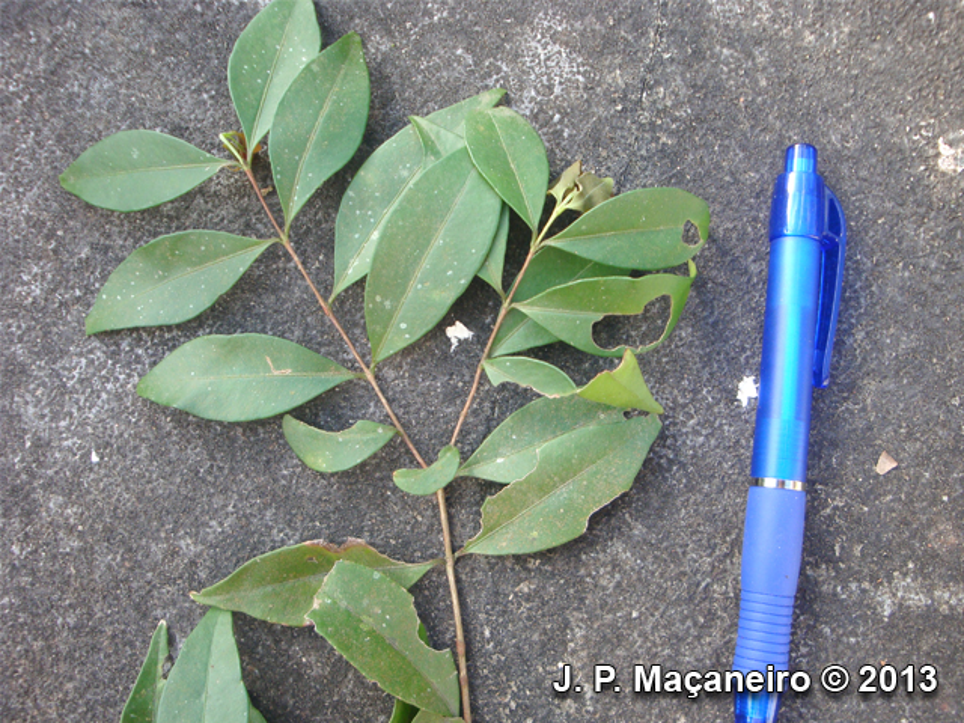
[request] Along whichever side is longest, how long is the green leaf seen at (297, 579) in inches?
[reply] Approximately 2.2 inches.
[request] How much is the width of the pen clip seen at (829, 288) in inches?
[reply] Just about 0.2 inches.
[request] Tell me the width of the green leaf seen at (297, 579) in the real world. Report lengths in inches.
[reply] My estimate is 0.7 inches.
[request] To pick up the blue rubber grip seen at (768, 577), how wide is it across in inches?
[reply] About 0.5 inches.
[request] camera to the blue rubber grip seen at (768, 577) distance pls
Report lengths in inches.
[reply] I'd estimate 8.4 inches.
